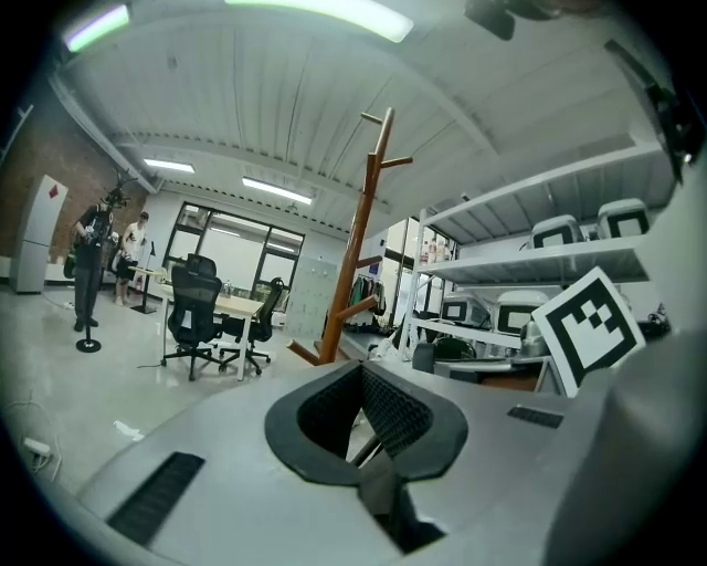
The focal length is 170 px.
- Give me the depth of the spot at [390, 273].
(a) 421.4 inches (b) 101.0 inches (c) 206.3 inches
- (c) 206.3 inches
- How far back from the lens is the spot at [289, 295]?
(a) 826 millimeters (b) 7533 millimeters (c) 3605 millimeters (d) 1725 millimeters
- (c) 3605 millimeters
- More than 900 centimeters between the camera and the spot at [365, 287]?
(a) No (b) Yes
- (a) No
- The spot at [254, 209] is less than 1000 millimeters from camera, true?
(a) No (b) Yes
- (a) No
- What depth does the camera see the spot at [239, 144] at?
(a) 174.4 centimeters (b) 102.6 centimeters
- (a) 174.4 centimeters
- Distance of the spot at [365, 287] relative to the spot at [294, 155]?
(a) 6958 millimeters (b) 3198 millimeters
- (b) 3198 millimeters
